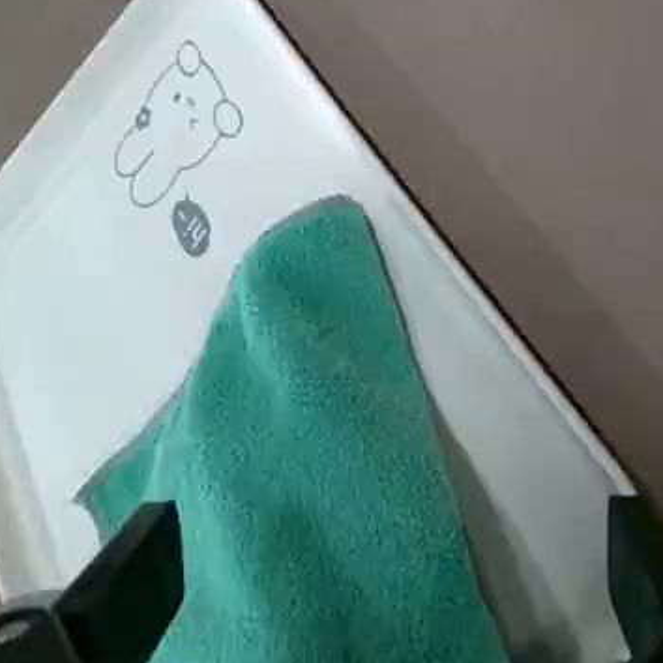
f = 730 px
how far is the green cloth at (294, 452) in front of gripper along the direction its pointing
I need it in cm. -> 3.5 cm.
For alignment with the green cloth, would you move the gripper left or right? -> Left.
